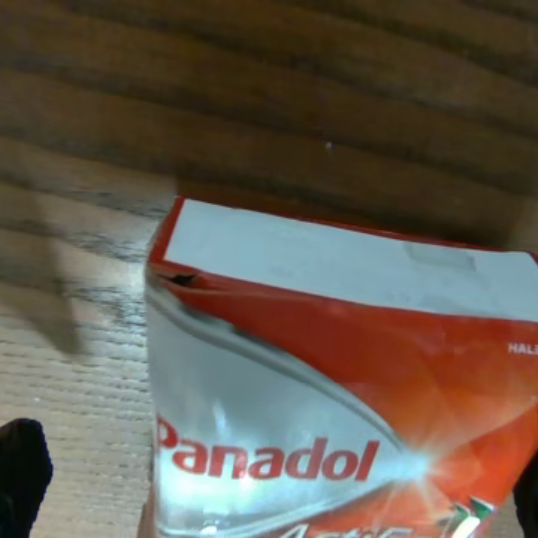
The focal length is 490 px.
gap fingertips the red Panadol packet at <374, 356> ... 3.7 centimetres
